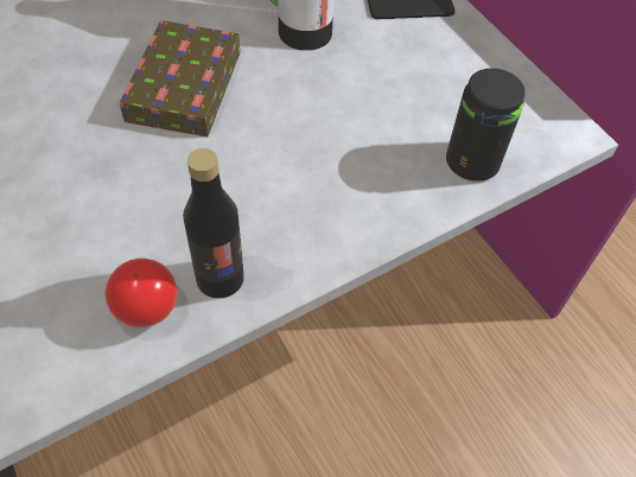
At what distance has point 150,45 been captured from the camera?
109.2 cm

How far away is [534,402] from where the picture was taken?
5.097 ft

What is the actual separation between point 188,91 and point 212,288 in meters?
0.319

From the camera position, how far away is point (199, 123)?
1028 mm

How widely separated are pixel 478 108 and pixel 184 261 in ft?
1.387

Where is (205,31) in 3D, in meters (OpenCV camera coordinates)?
(-0.172, -0.318, 1.115)

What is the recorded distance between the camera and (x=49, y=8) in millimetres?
1189

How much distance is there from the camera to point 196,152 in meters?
0.733

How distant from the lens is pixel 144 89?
3.417ft

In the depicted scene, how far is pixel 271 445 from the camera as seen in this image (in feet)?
4.876

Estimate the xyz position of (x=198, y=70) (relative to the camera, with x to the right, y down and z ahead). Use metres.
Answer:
(-0.175, -0.246, 1.067)

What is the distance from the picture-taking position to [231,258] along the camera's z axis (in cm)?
84.2

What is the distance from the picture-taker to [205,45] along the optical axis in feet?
3.600

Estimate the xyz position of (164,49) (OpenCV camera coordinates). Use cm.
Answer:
(-22.9, -28.3, 108.9)
